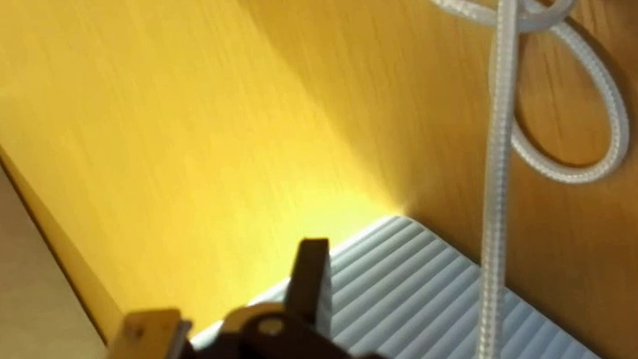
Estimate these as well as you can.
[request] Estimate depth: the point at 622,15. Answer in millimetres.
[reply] around 206 millimetres
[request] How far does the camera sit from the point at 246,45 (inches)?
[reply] around 12.7 inches
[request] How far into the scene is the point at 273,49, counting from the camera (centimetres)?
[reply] around 31.2 centimetres
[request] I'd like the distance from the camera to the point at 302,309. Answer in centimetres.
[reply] around 12.7 centimetres
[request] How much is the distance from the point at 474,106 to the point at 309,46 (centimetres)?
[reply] around 8.5 centimetres
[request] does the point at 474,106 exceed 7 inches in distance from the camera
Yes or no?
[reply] yes
